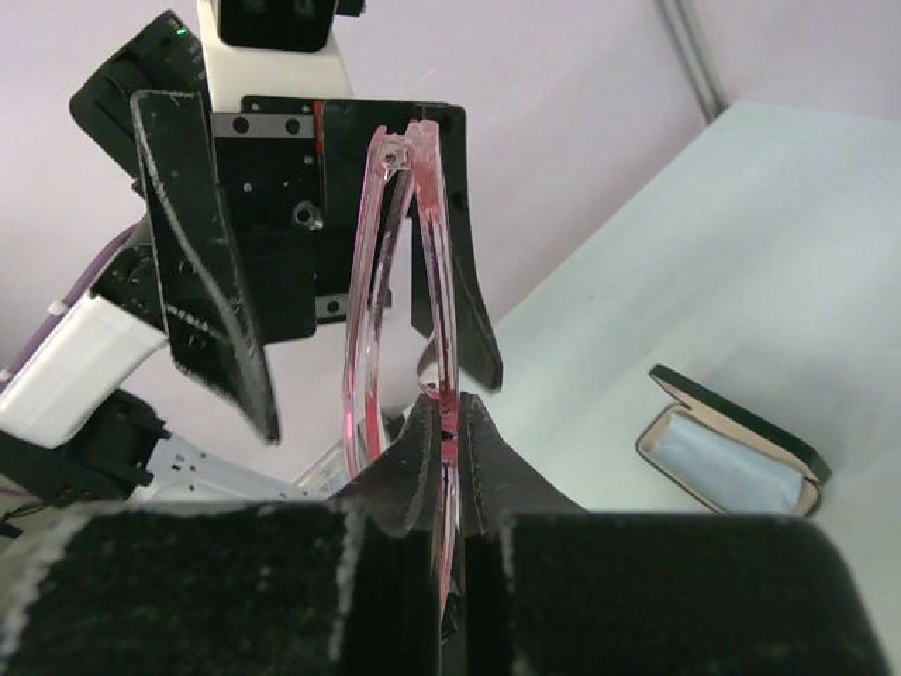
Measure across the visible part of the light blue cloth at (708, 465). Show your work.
Real span ≈ 13.9 cm
Opposite edges: (657, 441), (794, 506)
Span in the image = √((794 - 657)² + (506 - 441)²) = 152 px
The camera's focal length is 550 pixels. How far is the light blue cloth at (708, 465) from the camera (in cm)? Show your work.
Distance = focal length × real span / span in the image = 550 × 13.9 / 152 = 50.3 cm
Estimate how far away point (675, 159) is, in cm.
82.6
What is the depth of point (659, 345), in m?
0.644
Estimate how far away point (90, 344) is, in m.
0.361
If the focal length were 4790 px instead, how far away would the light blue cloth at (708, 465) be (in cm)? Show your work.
Distance = focal length × real span / span in the image = 4790 × 13.9 / 152 = 438.0 cm
